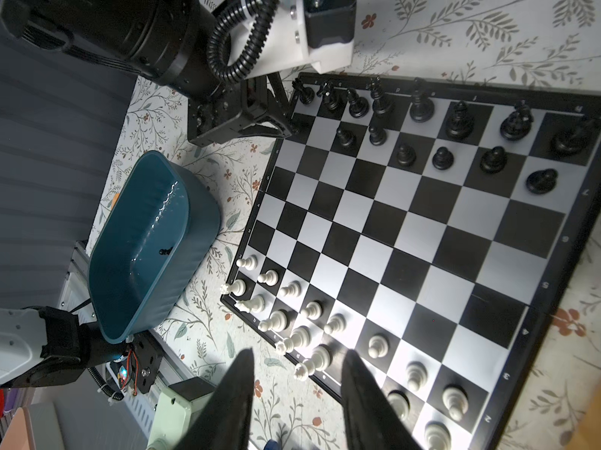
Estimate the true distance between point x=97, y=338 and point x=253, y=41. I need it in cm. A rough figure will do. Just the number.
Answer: 45
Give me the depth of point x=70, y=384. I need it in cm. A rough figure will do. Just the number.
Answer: 53
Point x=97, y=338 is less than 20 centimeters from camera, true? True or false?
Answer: false
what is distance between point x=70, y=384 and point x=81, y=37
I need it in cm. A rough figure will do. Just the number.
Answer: 66
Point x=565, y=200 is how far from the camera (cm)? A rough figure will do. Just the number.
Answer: 17
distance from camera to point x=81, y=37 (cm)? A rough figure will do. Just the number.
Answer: 14
